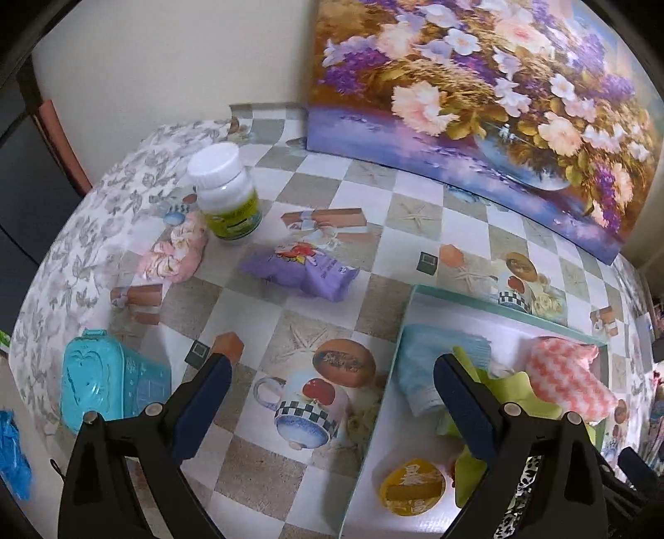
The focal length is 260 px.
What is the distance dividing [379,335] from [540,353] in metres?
0.167

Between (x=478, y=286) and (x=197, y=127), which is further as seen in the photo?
(x=197, y=127)

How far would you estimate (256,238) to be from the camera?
0.266m

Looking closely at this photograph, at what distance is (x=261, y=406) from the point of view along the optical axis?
0.187 meters

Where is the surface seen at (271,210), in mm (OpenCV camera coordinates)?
(-69, -87, 285)

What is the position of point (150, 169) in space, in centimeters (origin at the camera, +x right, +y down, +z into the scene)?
(-33.7, -21.5, 35.2)

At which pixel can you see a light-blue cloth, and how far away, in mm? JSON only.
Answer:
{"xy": [423, 368], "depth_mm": 173}

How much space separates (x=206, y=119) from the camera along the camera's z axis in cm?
43.3

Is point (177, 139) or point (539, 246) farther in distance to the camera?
point (177, 139)

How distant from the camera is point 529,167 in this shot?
0.240 m

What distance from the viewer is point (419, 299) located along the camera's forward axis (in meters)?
0.217

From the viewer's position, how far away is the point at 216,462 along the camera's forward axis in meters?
0.161

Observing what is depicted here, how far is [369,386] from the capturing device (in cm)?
19.6

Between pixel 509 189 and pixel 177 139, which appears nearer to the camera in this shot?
pixel 509 189

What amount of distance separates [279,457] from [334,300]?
13.8 centimetres

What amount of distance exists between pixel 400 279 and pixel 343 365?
0.099m

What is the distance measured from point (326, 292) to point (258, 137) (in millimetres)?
330

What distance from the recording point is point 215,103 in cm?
40.3
